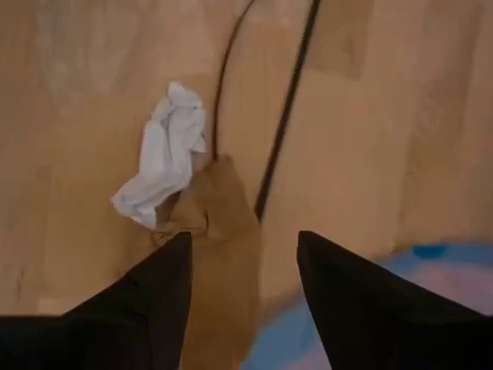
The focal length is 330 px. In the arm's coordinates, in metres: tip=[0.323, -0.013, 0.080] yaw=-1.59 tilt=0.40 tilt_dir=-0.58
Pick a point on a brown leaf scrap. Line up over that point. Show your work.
Brown leaf scrap: at (221, 222)
Where the gripper would land: (207, 221)
Error right in the image ≈ 0.008 m
Error up in the image ≈ -0.001 m
Image right, in the arm's axes = (cos(yaw), sin(yaw)) = (cos(-1.59), sin(-1.59)) = (-0.019, -1.000)
Image up, in the arm's axes = (-sin(yaw), cos(yaw)) = (1.000, -0.019)
Move = error right · image right + error up · image up = 0.008 · (-0.019, -1.000) + (-0.001) · (1.000, -0.019) = (-0.001, -0.008) m
Goal = tip + move = (0.323, -0.013) + (-0.001, -0.008) = (0.322, -0.021) m
Distance to move = √((-0.001)² + (-0.008)²) = 0.008 m
Already lined up (within 0.02 m)? 0.008 < 0.02, so yes
